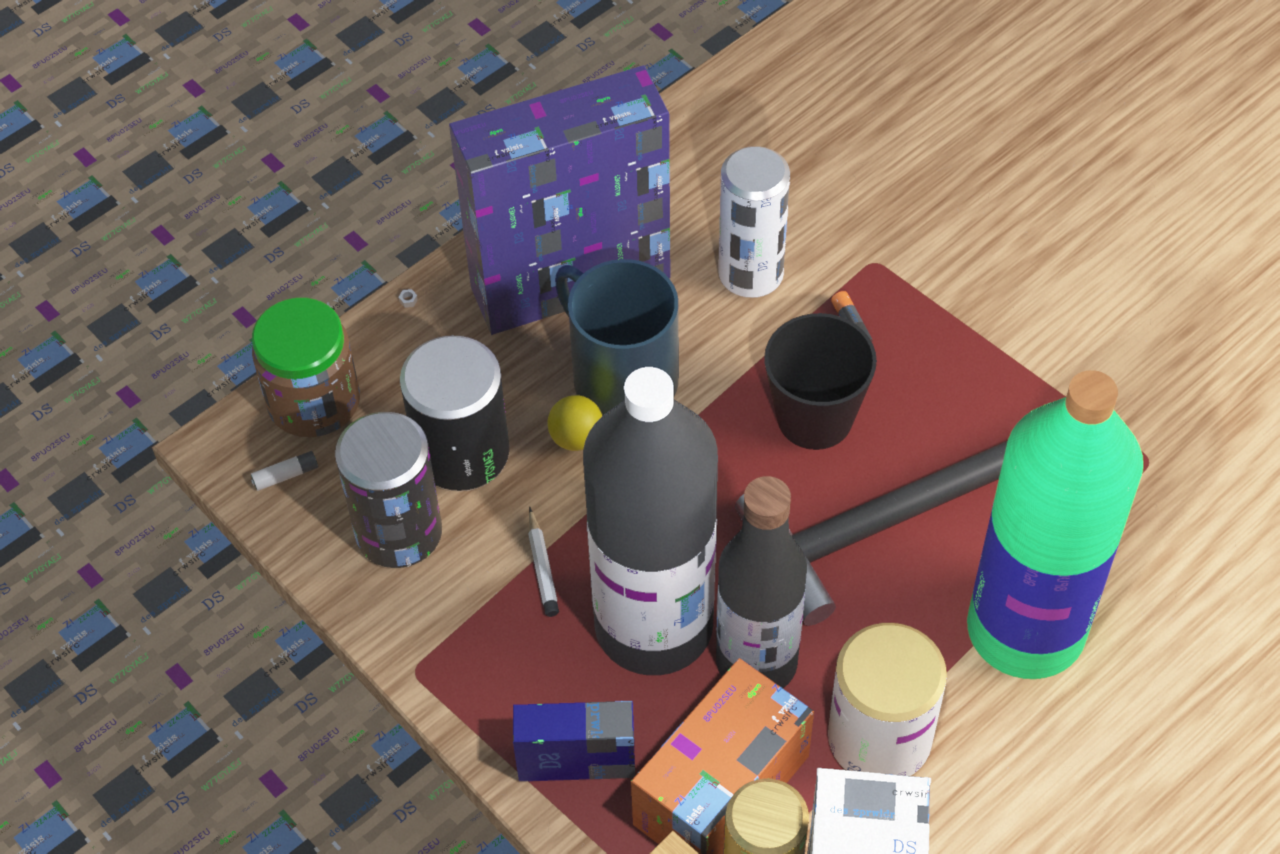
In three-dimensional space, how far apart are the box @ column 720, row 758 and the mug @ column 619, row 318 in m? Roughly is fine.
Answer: 0.4
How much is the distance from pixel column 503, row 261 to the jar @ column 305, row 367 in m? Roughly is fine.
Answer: 0.2
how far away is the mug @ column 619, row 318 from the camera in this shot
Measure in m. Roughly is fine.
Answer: 1.7
